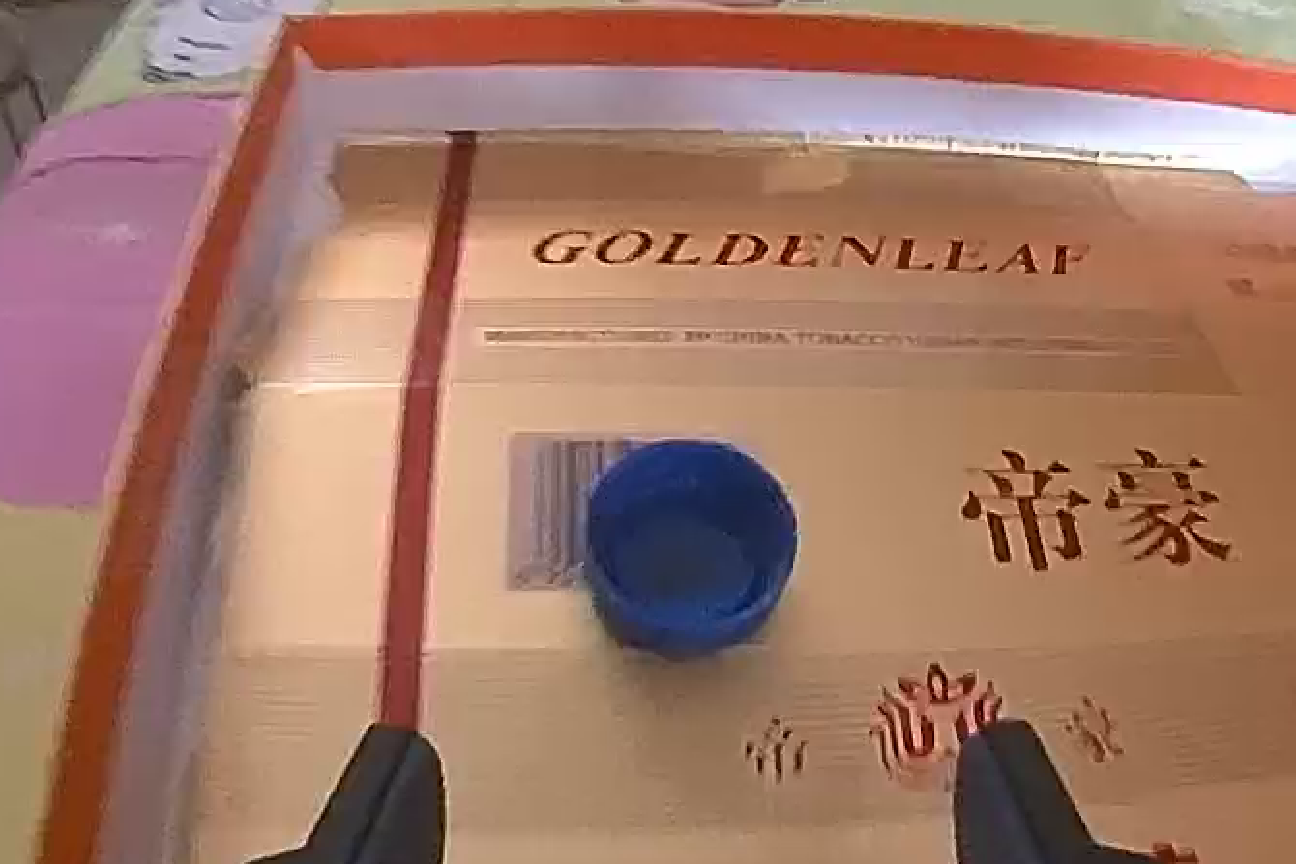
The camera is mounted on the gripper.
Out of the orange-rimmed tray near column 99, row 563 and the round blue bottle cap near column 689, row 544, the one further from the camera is the round blue bottle cap.
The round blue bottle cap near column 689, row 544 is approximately three centimetres in width.
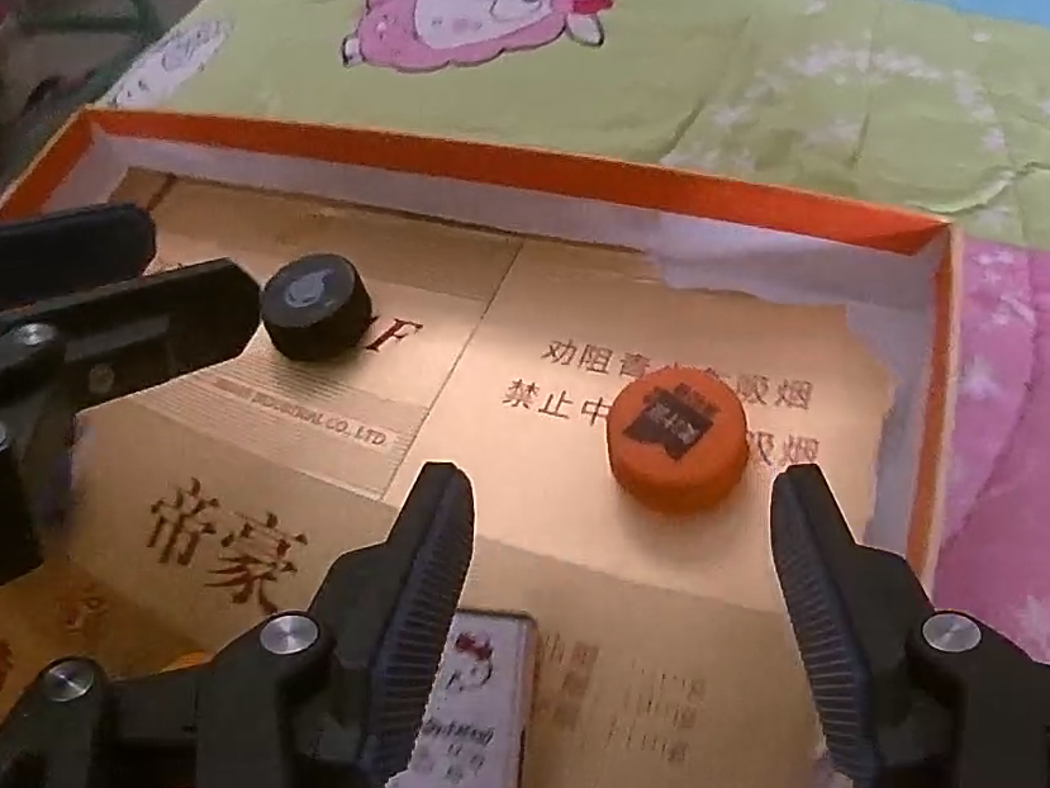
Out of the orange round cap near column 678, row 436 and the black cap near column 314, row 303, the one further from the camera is the black cap.
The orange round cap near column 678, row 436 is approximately three centimetres in width.
